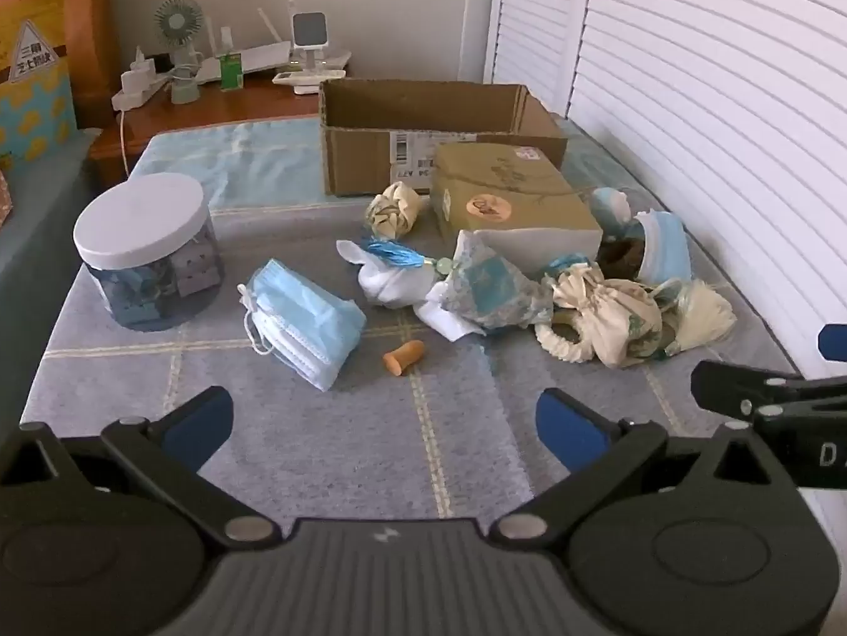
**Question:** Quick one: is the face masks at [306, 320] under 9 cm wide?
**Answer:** yep

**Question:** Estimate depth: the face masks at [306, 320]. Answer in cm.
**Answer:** 26.9 cm

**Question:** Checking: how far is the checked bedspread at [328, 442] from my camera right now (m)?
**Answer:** 0.239 m

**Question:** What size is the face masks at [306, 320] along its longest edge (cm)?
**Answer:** 7.9 cm

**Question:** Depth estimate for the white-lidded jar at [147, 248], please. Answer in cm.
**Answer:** 25.6 cm

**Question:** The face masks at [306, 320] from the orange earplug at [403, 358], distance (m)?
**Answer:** 0.060 m

